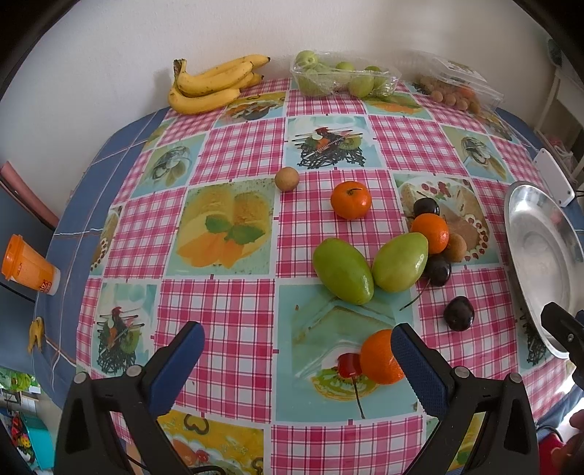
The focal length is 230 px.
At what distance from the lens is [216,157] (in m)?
0.279

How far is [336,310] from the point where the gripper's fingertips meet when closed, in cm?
5.8

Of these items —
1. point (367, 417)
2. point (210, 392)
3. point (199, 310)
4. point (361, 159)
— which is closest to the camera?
point (367, 417)

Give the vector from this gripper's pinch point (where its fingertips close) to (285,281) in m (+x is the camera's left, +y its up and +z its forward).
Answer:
(0.009, 0.014, 0.063)

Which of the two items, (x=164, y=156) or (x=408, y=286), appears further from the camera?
(x=164, y=156)

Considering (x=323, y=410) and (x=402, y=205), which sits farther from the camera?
(x=402, y=205)

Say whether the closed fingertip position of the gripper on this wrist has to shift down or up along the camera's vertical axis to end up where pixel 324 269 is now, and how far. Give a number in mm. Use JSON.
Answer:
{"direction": "up", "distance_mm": 26}

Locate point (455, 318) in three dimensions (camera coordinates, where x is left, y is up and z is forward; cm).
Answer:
(-13.0, -4.9, 14.4)

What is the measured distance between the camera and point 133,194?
277 millimetres

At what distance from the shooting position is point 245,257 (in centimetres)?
20.8

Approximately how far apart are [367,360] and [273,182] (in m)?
0.202

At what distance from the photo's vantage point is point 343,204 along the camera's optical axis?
192 millimetres

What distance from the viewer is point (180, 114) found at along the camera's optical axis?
0.378 metres

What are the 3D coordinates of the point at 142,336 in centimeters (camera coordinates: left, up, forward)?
(16.0, -8.3, 18.3)

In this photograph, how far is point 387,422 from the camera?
0.132 metres

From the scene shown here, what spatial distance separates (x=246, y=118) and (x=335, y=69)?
17.1cm

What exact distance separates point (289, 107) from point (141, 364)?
1.332 feet

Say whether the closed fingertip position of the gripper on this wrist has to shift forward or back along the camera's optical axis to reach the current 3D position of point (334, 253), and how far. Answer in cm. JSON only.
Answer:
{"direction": "forward", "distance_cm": 3.5}

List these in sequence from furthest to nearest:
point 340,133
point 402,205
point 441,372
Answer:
point 340,133
point 402,205
point 441,372

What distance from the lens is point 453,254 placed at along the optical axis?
0.544 ft

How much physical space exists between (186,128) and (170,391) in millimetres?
429

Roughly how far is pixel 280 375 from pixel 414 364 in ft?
0.371

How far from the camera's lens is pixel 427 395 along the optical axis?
64 mm

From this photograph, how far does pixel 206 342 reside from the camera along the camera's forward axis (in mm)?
177

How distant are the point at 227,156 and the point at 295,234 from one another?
0.163 m

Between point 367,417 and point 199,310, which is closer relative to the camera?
point 367,417

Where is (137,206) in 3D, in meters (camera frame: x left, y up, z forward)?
(0.232, 0.075, 0.263)
